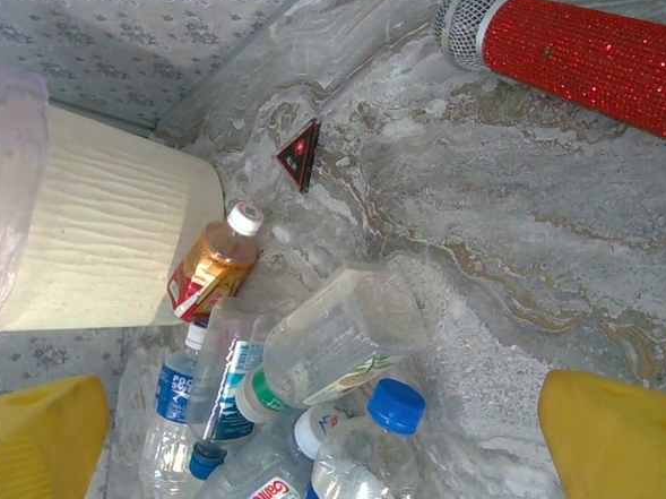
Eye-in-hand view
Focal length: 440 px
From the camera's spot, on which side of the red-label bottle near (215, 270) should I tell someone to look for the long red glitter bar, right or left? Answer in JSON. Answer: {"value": "right"}
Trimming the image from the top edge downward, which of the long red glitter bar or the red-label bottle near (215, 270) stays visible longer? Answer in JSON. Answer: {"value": "the red-label bottle"}
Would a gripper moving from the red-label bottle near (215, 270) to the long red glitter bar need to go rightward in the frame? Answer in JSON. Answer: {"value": "yes"}
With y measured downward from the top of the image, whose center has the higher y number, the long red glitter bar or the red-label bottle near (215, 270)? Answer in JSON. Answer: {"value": "the red-label bottle"}
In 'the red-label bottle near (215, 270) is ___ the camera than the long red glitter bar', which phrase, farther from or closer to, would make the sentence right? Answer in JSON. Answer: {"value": "farther from"}
